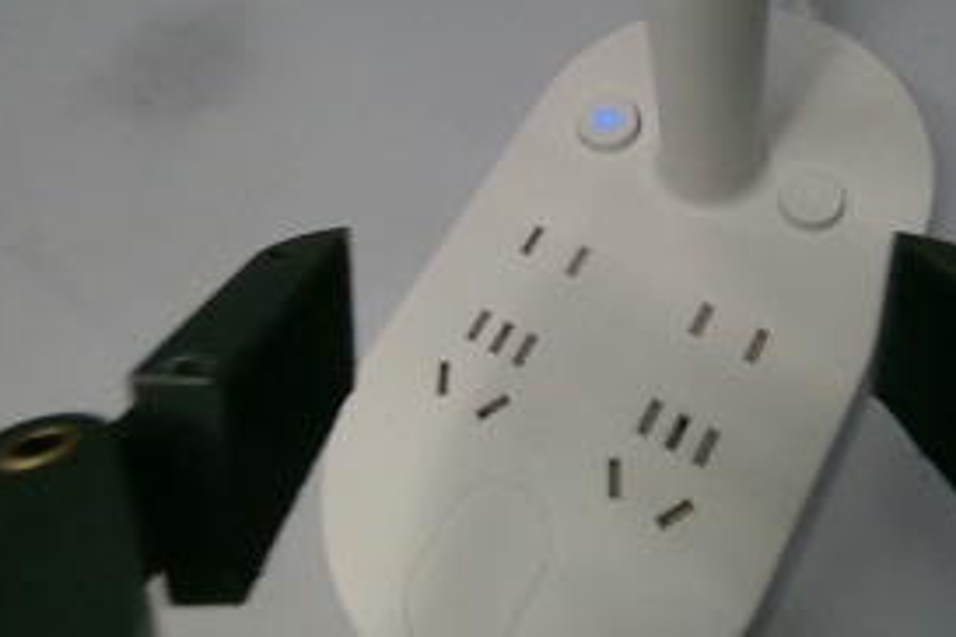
For a two-finger grasp, how wide is the plain round button located at x=814, y=197?
Just about 0.6in.
